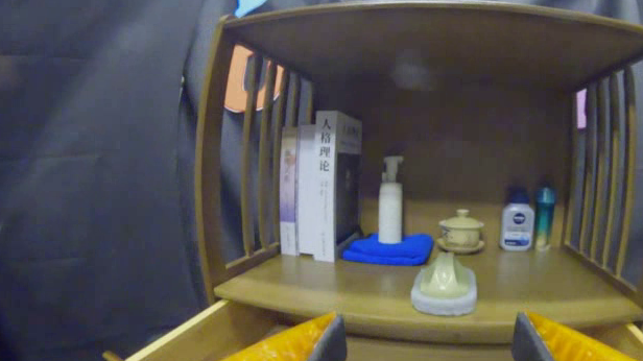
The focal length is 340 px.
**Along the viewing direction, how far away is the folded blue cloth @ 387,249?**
526 mm.

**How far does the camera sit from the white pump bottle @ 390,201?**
616 mm.

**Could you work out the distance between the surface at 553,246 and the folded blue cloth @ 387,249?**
347 mm.

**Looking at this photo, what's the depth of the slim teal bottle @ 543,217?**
531 mm.

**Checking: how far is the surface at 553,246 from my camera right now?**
537 mm.

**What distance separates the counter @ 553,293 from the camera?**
329 mm.

